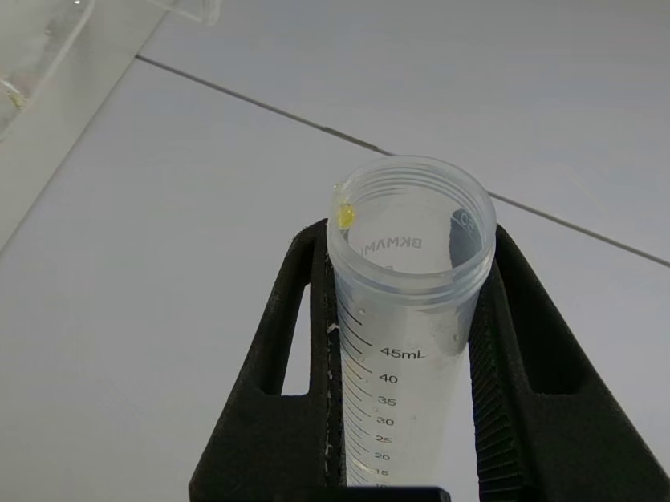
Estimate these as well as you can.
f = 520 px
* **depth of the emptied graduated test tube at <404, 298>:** 137 millimeters
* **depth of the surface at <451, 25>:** 486 millimeters
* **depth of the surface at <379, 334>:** 149 millimeters
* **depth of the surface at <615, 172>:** 446 millimeters
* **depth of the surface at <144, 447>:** 289 millimeters
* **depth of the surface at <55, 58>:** 306 millimeters
